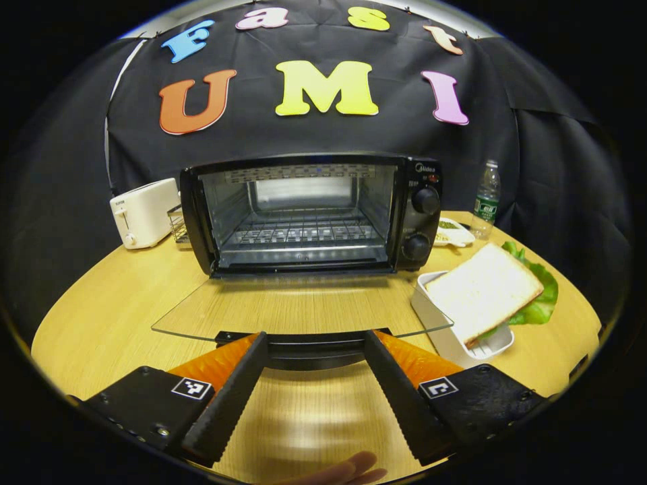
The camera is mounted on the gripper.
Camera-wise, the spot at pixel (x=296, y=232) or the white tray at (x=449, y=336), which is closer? The white tray at (x=449, y=336)
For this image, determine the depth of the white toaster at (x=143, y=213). 13.7 inches
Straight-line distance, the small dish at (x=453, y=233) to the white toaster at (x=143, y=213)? 26.8 inches
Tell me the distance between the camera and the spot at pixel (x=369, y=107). 21.2 inches
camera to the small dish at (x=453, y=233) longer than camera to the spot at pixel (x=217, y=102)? No
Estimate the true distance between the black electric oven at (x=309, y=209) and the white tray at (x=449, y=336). 15.1 inches
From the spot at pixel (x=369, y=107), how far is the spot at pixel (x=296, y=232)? 20.8 inches
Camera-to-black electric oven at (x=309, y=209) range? 18.1 inches
